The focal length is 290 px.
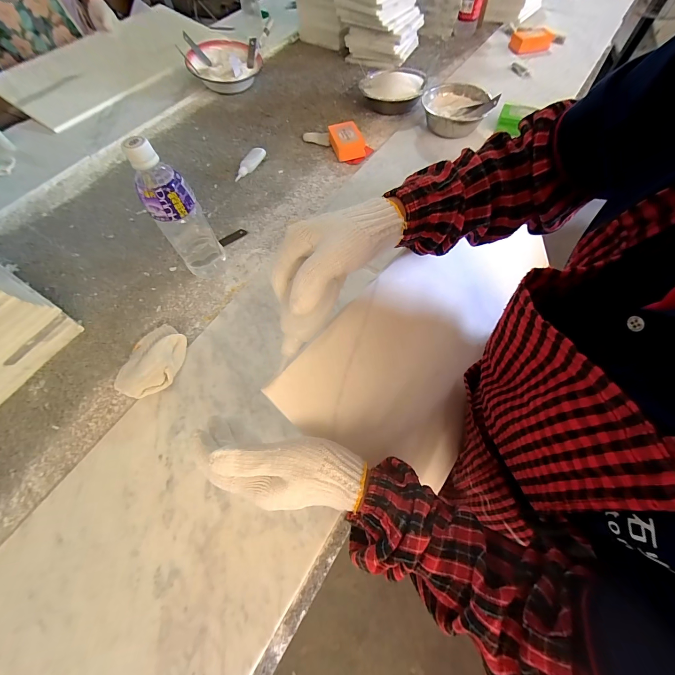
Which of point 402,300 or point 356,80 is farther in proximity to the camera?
point 356,80

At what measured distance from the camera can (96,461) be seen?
0.36 m

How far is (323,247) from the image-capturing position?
0.24 meters

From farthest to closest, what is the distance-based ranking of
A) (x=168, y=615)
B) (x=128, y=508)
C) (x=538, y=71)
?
(x=538, y=71)
(x=128, y=508)
(x=168, y=615)

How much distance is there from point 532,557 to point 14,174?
1.10 m

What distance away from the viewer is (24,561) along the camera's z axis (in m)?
0.32

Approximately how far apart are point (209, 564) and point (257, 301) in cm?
33.6

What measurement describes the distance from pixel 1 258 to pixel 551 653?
904mm

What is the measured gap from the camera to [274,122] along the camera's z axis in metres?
0.73

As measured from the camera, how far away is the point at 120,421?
383 mm

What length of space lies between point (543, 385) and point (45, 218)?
0.88 m

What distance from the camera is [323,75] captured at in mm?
803

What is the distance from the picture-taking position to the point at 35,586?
30.7 cm

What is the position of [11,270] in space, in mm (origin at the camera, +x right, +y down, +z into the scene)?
(-592, -122, 530)

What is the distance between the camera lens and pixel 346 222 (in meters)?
0.24

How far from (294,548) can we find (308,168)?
2.203ft

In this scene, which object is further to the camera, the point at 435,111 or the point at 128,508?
the point at 435,111

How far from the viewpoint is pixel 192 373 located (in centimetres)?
40.8

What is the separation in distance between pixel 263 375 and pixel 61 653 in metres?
0.33

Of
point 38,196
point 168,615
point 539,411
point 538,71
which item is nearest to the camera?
point 539,411

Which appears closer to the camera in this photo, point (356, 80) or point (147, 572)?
point (147, 572)

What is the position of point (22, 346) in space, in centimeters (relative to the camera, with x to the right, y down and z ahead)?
(-44.6, 1.3, 41.2)

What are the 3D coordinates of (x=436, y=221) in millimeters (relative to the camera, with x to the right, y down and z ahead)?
(96, -112, 282)
